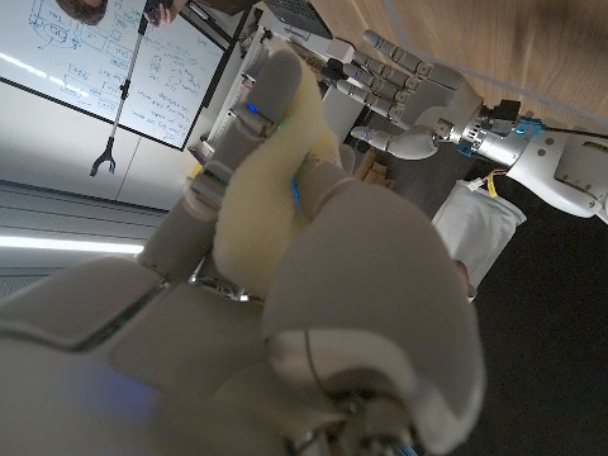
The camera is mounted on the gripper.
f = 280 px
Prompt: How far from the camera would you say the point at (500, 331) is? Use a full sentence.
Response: Measured from the camera, the point at (500, 331) is 5.0 feet away.

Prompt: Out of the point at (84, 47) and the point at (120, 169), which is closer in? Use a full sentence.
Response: Of the point at (84, 47) and the point at (120, 169), the shallower in depth is the point at (84, 47).

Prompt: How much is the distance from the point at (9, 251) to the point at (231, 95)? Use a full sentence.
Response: Taking depth into account, the point at (9, 251) and the point at (231, 95) are 5.6 feet apart.

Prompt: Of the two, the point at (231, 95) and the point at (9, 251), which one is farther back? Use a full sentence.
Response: Of the pair the point at (231, 95) and the point at (9, 251), the one farther out is the point at (231, 95).

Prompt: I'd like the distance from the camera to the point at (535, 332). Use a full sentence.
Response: Measured from the camera, the point at (535, 332) is 4.8 feet away.

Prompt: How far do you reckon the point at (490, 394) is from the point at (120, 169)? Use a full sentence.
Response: The real-world distance between the point at (490, 394) and the point at (120, 169) is approximately 9.6 feet.

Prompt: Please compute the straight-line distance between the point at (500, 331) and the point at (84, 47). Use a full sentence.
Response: In the real scene, the point at (500, 331) and the point at (84, 47) are separated by 9.0 feet, point to point.

